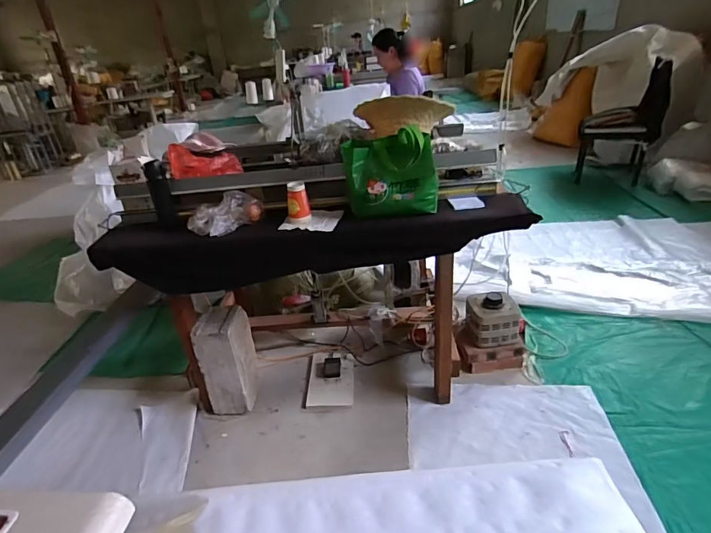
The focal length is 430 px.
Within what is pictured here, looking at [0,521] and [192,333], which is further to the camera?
[192,333]

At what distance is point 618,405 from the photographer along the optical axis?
62.56 inches

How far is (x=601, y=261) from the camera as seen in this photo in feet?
8.301

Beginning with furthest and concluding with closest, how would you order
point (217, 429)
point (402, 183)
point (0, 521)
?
1. point (217, 429)
2. point (402, 183)
3. point (0, 521)

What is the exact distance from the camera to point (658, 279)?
2.337 m

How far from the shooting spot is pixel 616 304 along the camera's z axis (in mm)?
2167

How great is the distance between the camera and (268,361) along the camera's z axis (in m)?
1.969

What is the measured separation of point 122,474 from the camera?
1399 millimetres

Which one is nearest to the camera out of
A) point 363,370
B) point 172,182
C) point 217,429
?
point 172,182

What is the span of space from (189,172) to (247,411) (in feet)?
3.035

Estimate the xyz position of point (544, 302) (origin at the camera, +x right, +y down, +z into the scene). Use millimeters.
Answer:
(958, 187, 2302)

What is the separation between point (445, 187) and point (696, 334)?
1366 millimetres

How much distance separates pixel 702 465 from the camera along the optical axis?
127.9 centimetres

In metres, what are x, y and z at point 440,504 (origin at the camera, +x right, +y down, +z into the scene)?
(0.142, 0.405, 0.730)

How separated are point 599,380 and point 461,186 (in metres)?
0.964

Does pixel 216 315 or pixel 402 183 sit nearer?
pixel 402 183

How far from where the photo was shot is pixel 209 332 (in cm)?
145.7

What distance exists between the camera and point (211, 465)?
4.685 feet

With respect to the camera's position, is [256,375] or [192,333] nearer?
[192,333]

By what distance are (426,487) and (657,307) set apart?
185.7 centimetres

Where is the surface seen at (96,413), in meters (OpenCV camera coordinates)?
(-1.075, 0.606, 1.671)

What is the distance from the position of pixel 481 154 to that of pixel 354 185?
0.401 m

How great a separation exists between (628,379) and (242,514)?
60.69 inches
